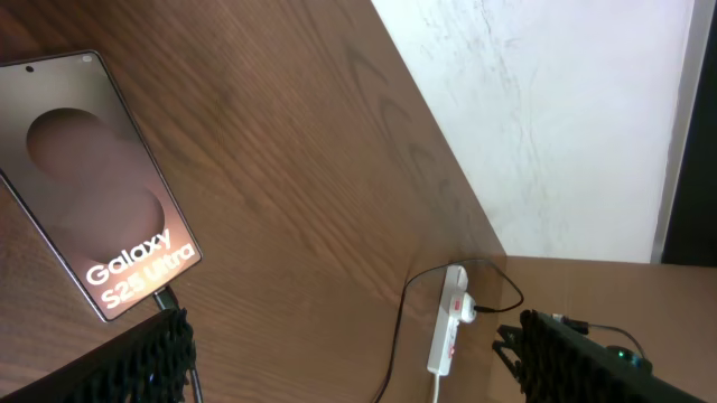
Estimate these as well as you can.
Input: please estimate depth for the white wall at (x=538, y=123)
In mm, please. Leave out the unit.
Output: 629
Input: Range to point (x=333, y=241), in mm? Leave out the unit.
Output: 442
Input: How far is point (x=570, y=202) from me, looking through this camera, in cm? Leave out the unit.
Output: 80.6
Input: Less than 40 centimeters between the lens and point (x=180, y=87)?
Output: Yes.
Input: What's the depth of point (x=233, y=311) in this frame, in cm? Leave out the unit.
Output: 32.7
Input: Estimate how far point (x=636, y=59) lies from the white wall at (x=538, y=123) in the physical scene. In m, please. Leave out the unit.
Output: 0.169
